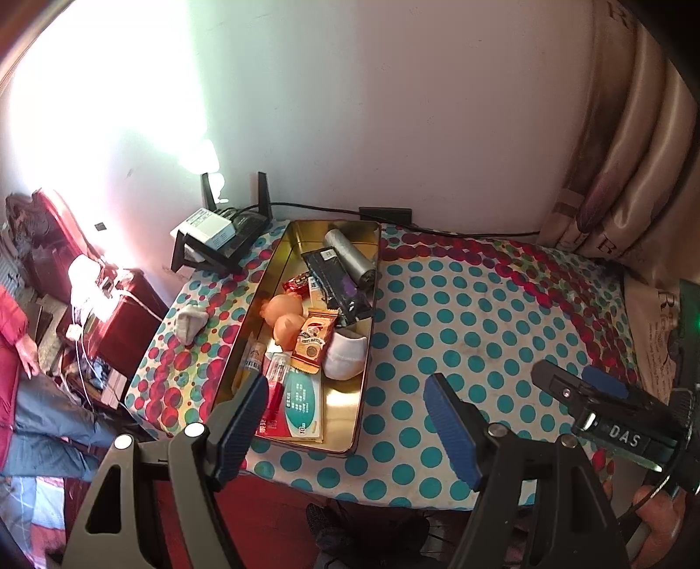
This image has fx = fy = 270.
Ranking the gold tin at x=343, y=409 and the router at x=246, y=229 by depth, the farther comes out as the router.
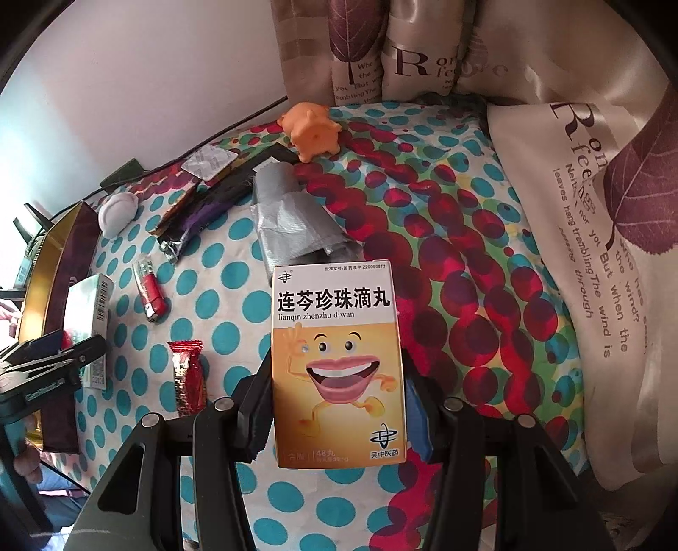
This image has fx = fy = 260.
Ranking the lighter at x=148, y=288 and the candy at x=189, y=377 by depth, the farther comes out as the lighter.
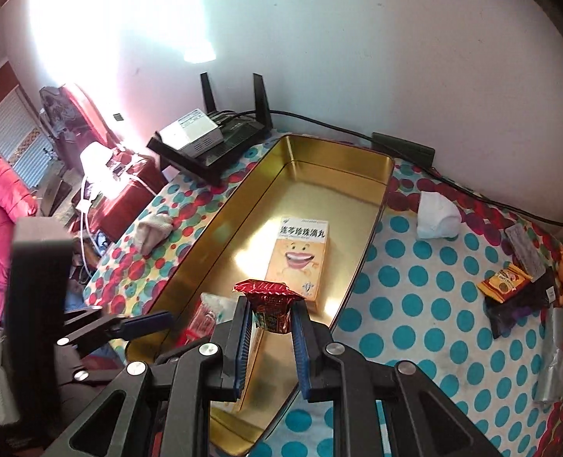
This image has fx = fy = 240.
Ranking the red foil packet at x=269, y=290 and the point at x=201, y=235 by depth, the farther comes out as the point at x=201, y=235.
